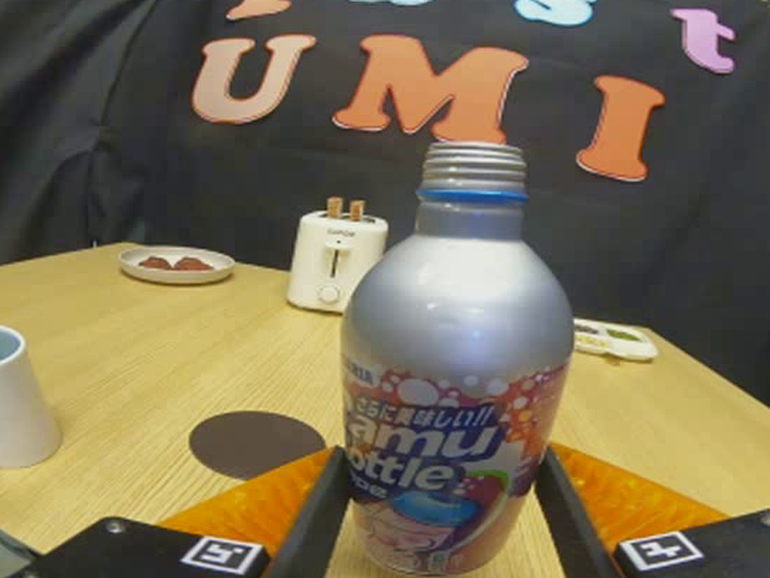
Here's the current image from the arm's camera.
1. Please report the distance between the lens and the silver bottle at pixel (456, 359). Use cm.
10.6
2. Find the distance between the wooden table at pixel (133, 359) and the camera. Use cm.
35.8
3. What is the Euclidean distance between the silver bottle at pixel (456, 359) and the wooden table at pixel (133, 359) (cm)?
38.6
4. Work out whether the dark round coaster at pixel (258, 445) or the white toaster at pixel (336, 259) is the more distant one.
white toaster
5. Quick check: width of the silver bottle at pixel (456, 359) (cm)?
6.1
